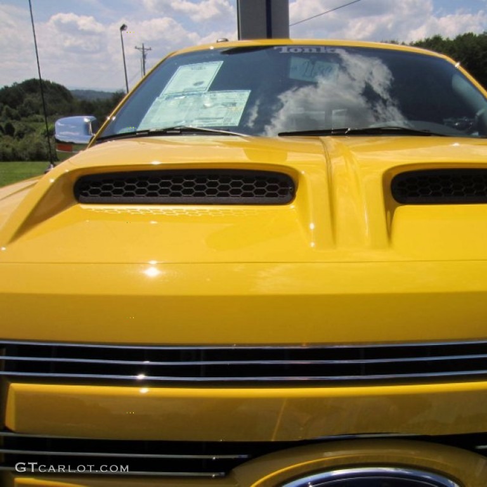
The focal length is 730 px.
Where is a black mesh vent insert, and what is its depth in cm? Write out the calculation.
Position in the image: (188, 188)
Edges: (75, 188), (295, 188)
Size in pixels = 295 - 75 = 220 px
Physical size ≈ 58.1 cm
Depth = focal length × physical size / size in pixels = 730 × 58.1 / 220 = 192.8 cm
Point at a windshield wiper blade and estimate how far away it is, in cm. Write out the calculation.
Position in the image: (363, 131)
Edges: (278, 134), (444, 134)
Size in pixels = 444 - 278 = 166 px
Physical size ≈ 57.2 cm
Depth = focal length × physical size / size in pixels = 730 × 57.2 / 166 = 251.5 cm
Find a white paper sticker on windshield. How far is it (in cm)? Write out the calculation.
Position in the image: (196, 110)
Edges: (142, 118), (245, 103)
Size in pixels = √((245 - 142)² + (118 - 103)²) = 104 px
Physical size ≈ 36.7 cm
Depth = focal length × physical size / size in pixels = 730 × 36.7 / 104 = 257.6 cm
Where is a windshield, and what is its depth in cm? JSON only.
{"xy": [307, 93], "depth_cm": 272.0}
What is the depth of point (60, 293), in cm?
164.1
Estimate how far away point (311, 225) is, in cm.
175.5
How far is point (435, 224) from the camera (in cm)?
181.1
